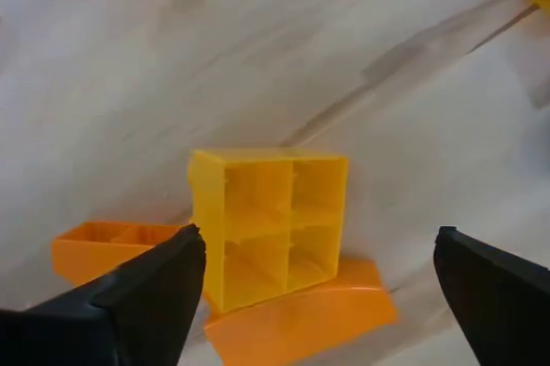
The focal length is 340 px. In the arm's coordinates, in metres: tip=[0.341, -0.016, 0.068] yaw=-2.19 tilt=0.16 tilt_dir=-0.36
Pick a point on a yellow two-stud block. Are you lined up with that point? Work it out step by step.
Yellow two-stud block: at (269, 193)
Going straight down, the gripper lands at: (317, 202)
Error right in the image ≈ -0.022 m
Error up in the image ≈ 0.008 m
Image right, in the arm's axes = (cos(yaw), sin(yaw)) = (cos(-2.19), sin(-2.19)) = (-0.580, -0.814)
Image up, in the arm's axes = (-sin(yaw), cos(yaw)) = (0.814, -0.580)
Move = error right · image right + error up · image up = -0.022 · (-0.580, -0.814) + 0.008 · (0.814, -0.580) = (0.019, 0.013) m
Target = tip + move = (0.341, -0.016) + (0.019, 0.013) = (0.360, -0.003) m
Distance to move = √(0.019² + 0.013²) = 0.023 m
Lined up (within 0.02 m)? 0.023 ≥ 0.02, so no
